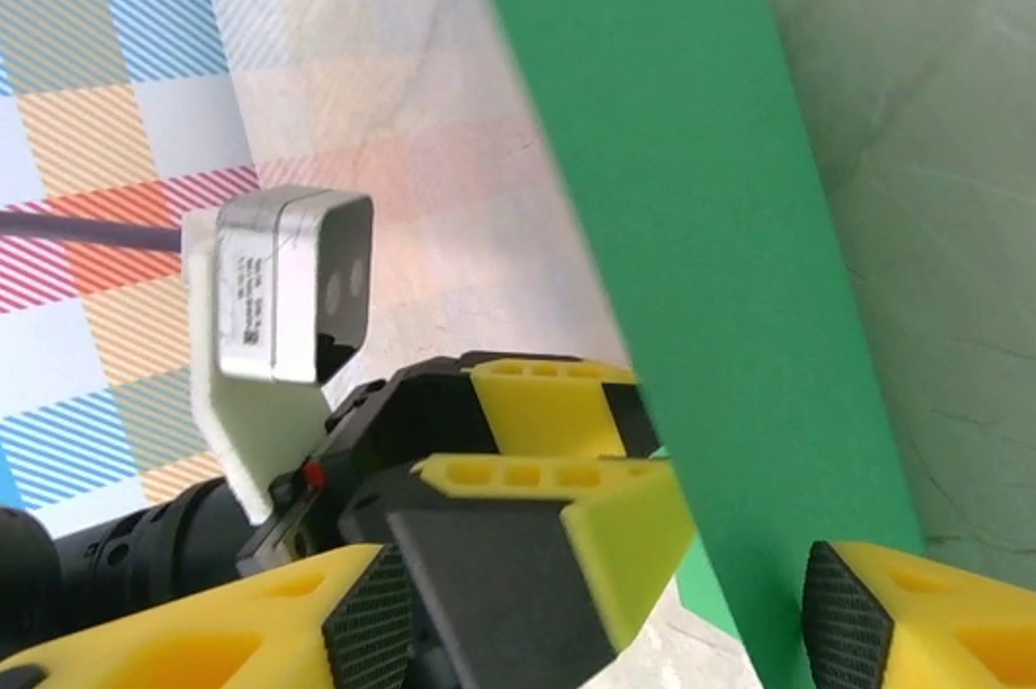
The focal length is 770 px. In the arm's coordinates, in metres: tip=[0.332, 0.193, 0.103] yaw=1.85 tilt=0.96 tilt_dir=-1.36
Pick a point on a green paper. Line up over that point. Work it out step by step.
Green paper: at (637, 26)
Where the gripper would land: (728, 516)
Offset right in the image ~ -0.032 m
Offset up in the image ~ 0.061 m
Image right, in the arm's axes = (cos(yaw), sin(yaw)) = (cos(1.85), sin(1.85)) = (-0.276, 0.961)
Image up, in the arm's axes = (-sin(yaw), cos(yaw)) = (-0.961, -0.276)
Move = offset right * image right + offset up * image up = -0.032 * (-0.276, 0.961) + 0.061 * (-0.961, -0.276) = (-0.050, -0.048) m
Target = tip + move = (0.332, 0.193) + (-0.050, -0.048) = (0.282, 0.145) m
Length of the move = sqrt((-0.050)**2 + (-0.048)**2) = 0.069 m
Lined up to begin with (within 0.02 m)? 0.069 >= 0.02, so no
